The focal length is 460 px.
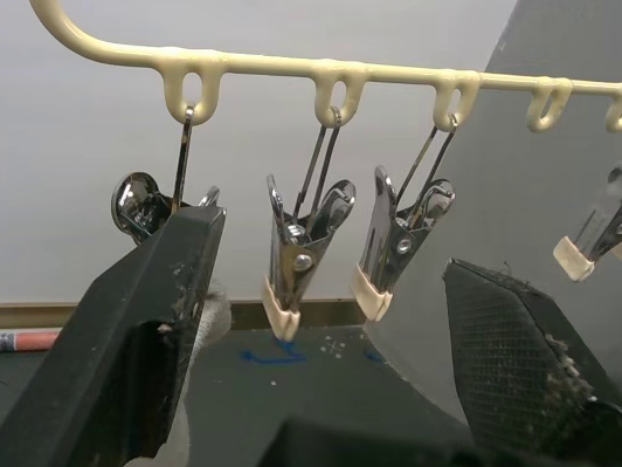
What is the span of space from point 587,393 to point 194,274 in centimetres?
5.9

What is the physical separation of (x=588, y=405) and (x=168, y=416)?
0.06m

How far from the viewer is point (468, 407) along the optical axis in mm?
90

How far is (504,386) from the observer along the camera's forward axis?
79 mm

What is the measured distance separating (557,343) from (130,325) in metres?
0.06

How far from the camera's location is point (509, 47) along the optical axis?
0.86 meters

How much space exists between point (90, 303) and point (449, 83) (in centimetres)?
17.1

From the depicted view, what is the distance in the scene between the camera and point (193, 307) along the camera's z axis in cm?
6.8

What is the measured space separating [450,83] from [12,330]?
93.5 cm

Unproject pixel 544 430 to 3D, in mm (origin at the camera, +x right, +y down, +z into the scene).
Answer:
(35, 29, 69)

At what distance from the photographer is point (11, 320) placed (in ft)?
2.88

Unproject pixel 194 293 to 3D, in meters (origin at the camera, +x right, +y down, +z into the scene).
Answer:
(-0.017, 0.009, 0.069)

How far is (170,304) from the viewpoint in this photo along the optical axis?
2.56 inches

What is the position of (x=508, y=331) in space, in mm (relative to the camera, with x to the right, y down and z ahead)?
(34, 17, 80)

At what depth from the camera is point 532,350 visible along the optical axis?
0.07m

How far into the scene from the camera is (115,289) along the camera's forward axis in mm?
70

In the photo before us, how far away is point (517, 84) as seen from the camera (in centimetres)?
20.4

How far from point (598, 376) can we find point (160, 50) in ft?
0.49
